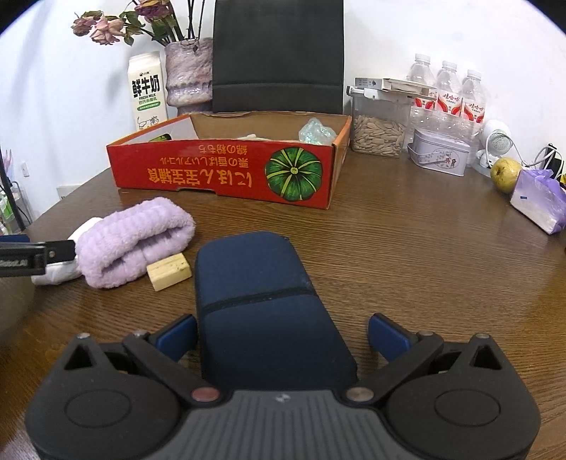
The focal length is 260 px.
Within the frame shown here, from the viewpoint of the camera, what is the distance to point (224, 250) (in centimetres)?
16.4

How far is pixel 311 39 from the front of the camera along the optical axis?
0.336 m

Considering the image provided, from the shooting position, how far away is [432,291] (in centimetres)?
18.0

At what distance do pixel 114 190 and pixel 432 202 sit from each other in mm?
465

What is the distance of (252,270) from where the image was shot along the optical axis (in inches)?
5.83

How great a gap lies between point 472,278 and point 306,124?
0.329 m

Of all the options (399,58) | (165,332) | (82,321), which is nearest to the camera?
(165,332)

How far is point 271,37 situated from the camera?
0.351 metres

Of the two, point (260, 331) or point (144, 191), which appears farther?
point (144, 191)

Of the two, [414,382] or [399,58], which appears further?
[399,58]

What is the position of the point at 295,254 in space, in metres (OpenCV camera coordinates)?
(0.007, 0.000, 0.166)

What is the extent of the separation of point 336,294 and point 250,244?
0.069m

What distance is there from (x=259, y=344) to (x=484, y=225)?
1.026 ft

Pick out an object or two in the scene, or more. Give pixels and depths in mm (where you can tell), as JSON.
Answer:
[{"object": "pear", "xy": [504, 173], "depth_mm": 330}, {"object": "towel", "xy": [134, 243], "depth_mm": 175}, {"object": "navy case", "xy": [261, 293], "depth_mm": 134}, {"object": "seed jar", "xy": [378, 127], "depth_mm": 410}, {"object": "purple packet", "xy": [539, 201]}, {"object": "tin", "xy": [439, 151], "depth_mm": 383}]

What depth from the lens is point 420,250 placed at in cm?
21.9

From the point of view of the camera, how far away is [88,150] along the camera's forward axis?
70.5 centimetres

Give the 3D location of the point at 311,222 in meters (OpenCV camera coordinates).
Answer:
(0.025, -0.031, 0.253)

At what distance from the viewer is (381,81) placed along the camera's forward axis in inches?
13.23
